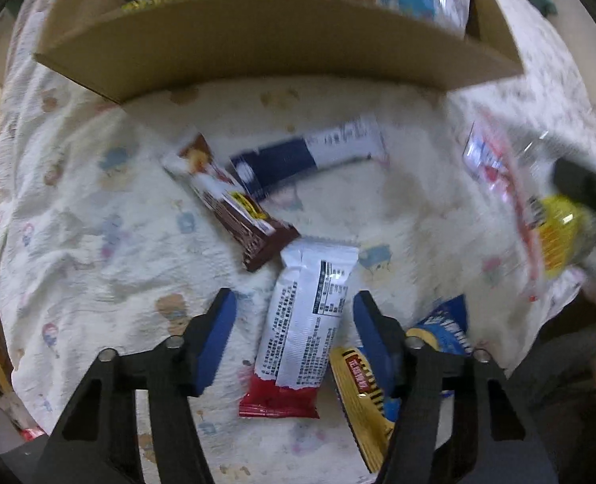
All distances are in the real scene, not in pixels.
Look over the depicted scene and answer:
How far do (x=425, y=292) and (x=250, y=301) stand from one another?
0.359 feet

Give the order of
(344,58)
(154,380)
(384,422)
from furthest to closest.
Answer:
(344,58) → (384,422) → (154,380)

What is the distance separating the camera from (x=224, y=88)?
0.405ft

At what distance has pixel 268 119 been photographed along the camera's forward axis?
0.423 feet

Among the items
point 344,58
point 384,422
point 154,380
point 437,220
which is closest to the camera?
point 154,380

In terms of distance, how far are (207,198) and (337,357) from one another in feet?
0.343

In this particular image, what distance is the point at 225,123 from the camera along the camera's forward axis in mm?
124

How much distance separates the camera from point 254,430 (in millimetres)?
115

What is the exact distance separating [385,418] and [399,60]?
0.193 m

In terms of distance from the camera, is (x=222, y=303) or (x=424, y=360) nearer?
(x=424, y=360)

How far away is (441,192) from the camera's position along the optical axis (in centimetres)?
15.0

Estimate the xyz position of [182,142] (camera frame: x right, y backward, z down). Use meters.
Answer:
(-0.065, -0.119, -0.055)

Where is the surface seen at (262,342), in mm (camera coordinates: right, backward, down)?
(-18, -117, 51)

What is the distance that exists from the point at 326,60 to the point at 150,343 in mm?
194

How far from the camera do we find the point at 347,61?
0.118m

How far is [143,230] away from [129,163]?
0.042 m

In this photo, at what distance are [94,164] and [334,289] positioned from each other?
0.521ft

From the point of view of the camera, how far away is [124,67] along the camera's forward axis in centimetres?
7.5

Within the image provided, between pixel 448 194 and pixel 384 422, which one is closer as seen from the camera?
pixel 384 422

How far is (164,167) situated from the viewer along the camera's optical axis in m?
0.117

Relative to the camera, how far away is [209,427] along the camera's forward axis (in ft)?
0.365

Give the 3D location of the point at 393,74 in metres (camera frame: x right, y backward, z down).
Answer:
(0.070, -0.137, -0.119)
